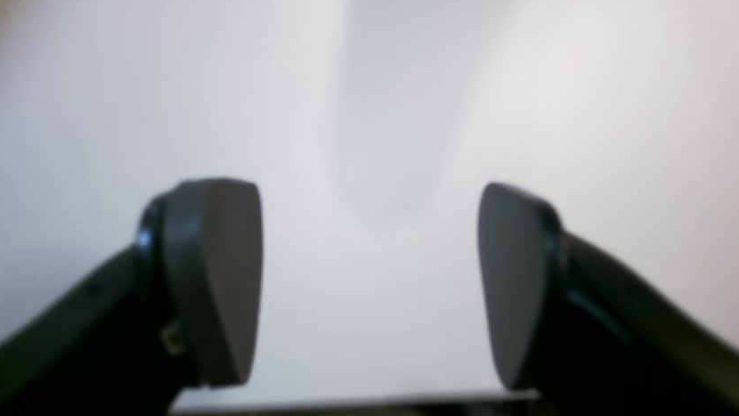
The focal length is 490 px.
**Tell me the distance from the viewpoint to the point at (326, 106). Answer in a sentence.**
The point at (326, 106) sits about 24.0 centimetres away.

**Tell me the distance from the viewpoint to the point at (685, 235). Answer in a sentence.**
The point at (685, 235) sits about 34.1 centimetres away.

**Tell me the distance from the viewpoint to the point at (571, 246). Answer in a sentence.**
The point at (571, 246) sits about 8.3 centimetres away.

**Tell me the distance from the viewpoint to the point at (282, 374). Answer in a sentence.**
The point at (282, 374) sits about 22.0 centimetres away.

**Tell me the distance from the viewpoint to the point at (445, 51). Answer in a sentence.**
The point at (445, 51) sits about 27.0 centimetres away.

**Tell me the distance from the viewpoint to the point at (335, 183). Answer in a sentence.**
The point at (335, 183) sits about 23.9 centimetres away.

